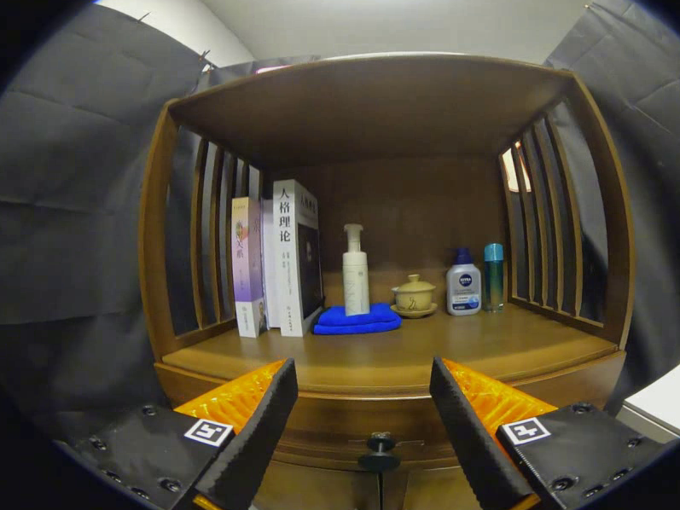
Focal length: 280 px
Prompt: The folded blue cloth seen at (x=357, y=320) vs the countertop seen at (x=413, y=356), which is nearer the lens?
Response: the countertop

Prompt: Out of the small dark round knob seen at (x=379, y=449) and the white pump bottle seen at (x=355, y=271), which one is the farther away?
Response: the white pump bottle

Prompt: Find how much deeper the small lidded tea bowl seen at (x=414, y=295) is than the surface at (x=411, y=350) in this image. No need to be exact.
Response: approx. 145 mm

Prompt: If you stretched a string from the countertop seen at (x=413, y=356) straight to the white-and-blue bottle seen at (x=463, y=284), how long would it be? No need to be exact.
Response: approx. 219 mm

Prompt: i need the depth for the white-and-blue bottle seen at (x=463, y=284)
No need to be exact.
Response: approx. 451 mm

